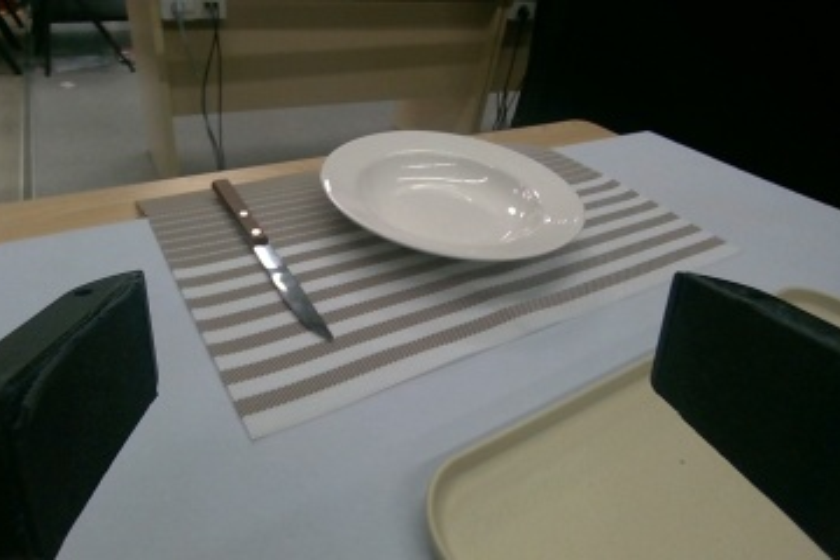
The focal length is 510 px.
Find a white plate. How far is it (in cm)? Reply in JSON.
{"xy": [446, 192], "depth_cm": 46.0}
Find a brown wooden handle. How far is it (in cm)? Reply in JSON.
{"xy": [225, 190], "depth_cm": 43.0}
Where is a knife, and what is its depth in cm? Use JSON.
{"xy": [283, 278], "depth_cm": 34.8}
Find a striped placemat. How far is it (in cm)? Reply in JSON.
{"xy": [416, 309], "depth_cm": 33.9}
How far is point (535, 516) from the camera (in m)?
0.228
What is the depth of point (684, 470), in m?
0.254
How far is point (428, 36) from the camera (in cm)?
183.1
